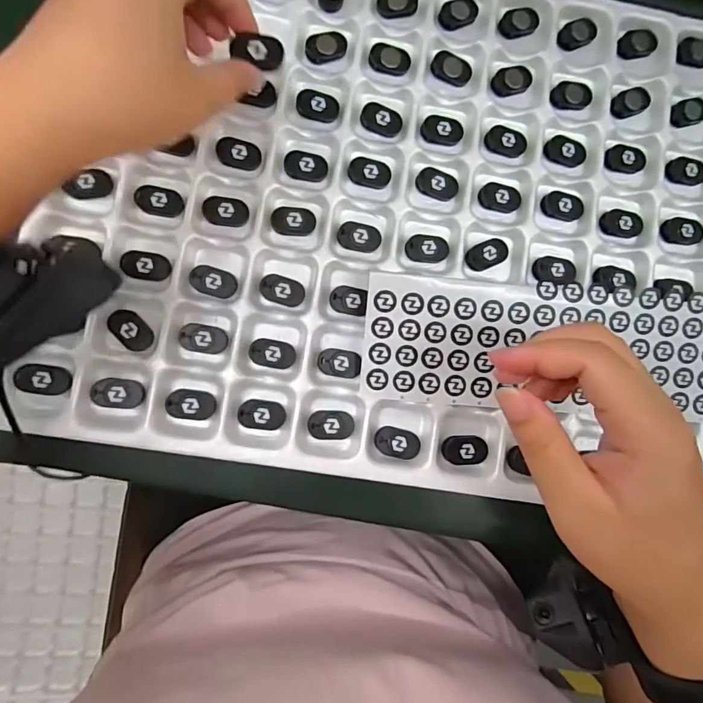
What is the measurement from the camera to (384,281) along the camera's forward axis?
11.07 inches

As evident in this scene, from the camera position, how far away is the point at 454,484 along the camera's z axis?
297 millimetres

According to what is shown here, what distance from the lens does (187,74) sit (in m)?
0.211

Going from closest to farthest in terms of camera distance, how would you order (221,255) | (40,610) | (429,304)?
1. (429,304)
2. (221,255)
3. (40,610)

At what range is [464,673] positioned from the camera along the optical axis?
25.3cm

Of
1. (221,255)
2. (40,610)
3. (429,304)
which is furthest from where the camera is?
(40,610)

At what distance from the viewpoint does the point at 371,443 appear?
305 mm

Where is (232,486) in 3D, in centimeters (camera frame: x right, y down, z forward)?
(-8.0, 9.1, 33.6)

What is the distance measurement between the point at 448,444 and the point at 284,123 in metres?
0.238

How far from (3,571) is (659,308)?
2.996 ft

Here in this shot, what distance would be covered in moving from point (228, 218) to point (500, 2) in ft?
0.794

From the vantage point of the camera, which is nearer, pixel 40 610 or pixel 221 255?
pixel 221 255

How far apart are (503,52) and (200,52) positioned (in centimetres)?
20.2

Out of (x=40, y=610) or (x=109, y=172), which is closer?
(x=109, y=172)

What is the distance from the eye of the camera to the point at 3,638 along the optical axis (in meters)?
0.753

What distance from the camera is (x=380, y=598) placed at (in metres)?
0.313

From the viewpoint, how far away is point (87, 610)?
766 millimetres

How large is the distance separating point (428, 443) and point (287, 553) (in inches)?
5.64

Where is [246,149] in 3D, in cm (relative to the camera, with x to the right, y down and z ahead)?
(-6.8, -13.4, 30.8)

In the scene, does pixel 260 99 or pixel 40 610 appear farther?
pixel 40 610

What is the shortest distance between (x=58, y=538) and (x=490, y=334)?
2.508ft

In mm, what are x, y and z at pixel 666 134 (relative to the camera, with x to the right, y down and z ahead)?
(224, -155, 309)

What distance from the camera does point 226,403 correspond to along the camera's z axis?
301mm
